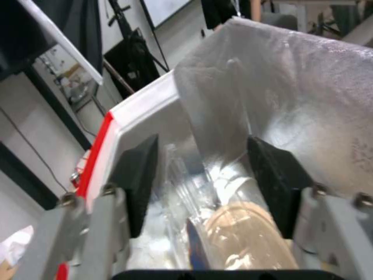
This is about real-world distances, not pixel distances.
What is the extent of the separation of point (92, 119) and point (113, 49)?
1086mm

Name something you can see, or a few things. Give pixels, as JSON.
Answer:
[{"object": "takeout container", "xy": [249, 233]}]

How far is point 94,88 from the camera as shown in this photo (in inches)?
65.82

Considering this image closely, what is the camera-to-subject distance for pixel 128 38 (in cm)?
168.2

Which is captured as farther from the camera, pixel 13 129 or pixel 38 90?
pixel 38 90

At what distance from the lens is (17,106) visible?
0.883 m

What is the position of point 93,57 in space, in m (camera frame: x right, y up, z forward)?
(-0.509, 0.333, 1.017)

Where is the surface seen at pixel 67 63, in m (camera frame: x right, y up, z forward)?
(-1.273, 0.610, 1.991)

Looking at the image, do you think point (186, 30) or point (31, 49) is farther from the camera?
point (186, 30)

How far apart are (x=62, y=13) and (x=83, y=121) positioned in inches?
30.98

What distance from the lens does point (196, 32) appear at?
9.074 ft

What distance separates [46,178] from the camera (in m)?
0.891

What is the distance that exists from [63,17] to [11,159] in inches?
21.19

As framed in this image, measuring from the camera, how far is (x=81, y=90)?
5.266ft

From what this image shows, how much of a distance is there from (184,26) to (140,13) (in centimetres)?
70.7

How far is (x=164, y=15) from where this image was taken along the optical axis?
7.575 feet

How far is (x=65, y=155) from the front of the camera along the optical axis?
1.085 metres
